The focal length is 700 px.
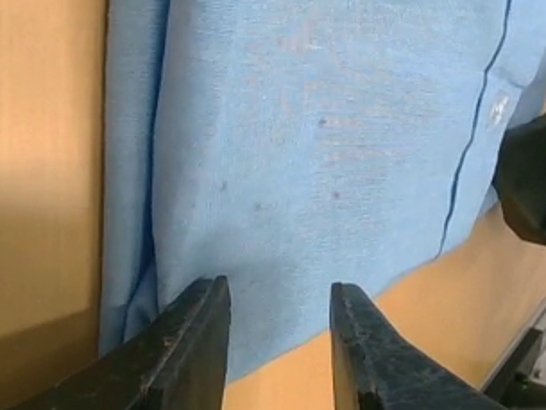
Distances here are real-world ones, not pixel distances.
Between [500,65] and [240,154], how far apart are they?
0.11 metres

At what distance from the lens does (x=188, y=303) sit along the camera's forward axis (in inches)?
4.97

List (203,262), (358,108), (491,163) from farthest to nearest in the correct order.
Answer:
(491,163) → (358,108) → (203,262)

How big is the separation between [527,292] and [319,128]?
396mm

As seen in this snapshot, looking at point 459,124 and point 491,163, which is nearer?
point 459,124

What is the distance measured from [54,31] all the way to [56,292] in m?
0.04

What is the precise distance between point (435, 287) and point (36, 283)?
0.22m

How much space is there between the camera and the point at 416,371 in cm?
9.3

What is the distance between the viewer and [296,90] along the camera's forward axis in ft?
0.46

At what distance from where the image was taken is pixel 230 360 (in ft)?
0.52

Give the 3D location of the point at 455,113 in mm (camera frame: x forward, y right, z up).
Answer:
(198, 52, 26)

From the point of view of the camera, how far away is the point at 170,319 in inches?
4.67

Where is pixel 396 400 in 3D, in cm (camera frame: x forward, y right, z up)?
(8.2, 1.5, -2.3)

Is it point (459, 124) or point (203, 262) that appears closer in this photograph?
point (203, 262)

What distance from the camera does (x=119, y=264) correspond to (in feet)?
0.41

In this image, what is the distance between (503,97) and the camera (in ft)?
0.74

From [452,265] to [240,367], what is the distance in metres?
0.17

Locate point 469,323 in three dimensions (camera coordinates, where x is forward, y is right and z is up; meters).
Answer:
(0.368, 0.105, -0.063)

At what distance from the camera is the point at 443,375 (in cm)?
9.2

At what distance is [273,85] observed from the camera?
133mm

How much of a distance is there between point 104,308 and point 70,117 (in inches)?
1.42

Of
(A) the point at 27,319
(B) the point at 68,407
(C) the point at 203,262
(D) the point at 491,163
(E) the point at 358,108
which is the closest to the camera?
(B) the point at 68,407

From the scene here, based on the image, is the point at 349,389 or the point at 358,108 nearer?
the point at 349,389
